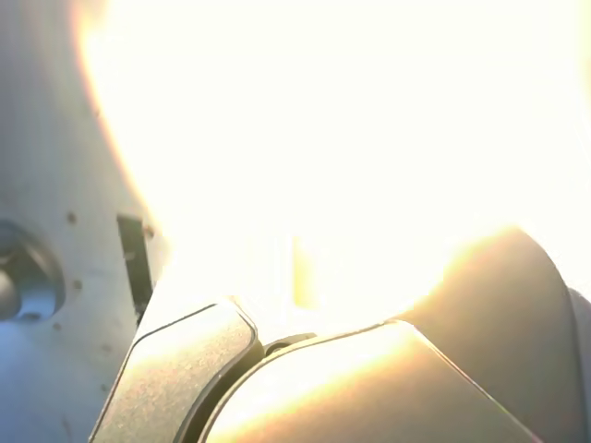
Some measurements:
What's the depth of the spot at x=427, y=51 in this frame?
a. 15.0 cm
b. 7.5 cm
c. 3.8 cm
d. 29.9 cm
a

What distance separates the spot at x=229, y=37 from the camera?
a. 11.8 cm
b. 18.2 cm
b

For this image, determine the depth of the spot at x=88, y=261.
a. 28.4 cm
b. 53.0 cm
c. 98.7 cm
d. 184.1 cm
a

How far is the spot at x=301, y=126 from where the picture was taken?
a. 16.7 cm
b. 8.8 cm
a

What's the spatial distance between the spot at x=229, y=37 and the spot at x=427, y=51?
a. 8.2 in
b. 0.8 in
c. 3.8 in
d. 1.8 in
c

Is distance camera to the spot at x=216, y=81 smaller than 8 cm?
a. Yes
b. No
b

